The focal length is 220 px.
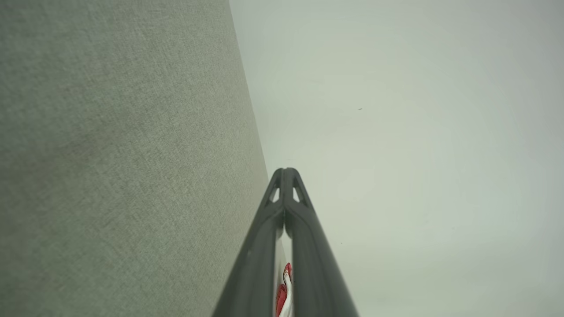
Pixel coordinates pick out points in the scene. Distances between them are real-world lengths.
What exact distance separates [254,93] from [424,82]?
15.97 inches

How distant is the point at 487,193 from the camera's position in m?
0.590

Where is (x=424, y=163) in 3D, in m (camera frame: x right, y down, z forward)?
(0.404, 0.029, 0.591)

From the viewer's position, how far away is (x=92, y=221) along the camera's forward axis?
0.104m

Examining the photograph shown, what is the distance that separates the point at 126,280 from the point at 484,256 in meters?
1.010

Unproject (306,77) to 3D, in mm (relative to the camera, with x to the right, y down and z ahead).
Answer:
(63, -183, 522)

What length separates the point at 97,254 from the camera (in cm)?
10.6

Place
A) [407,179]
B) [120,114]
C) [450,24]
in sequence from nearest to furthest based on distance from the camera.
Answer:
[120,114], [450,24], [407,179]

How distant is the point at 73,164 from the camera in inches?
3.79

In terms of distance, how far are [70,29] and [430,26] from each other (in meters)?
0.566

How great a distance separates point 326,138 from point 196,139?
1.522 ft

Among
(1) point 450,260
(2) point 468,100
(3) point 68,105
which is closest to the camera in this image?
(3) point 68,105

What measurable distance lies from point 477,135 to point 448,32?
0.269 m

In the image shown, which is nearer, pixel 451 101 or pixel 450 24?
pixel 450 24

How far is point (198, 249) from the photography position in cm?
18.7

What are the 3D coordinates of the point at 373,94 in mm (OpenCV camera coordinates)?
(228, -141, 520)

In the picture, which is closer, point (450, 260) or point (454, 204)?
point (454, 204)

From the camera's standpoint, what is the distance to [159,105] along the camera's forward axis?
5.69 inches

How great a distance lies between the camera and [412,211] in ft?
2.164

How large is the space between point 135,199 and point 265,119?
48.7 cm

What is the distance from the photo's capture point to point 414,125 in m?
0.542

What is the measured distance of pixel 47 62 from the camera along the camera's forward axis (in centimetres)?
8.5
